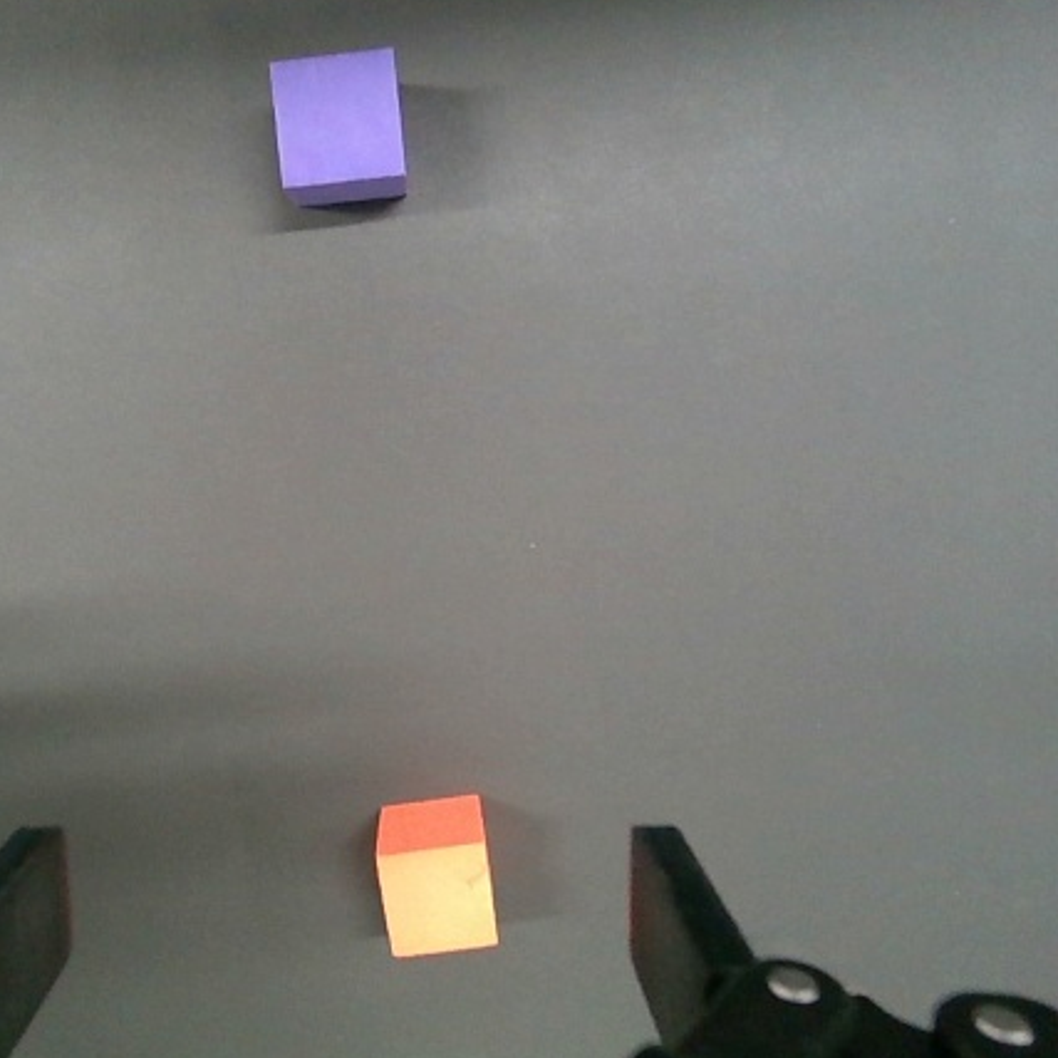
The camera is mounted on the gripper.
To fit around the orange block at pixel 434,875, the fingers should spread seven centimetres.
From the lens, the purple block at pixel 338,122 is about forty-eight centimetres away.
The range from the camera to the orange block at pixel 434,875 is fifty-three centimetres.
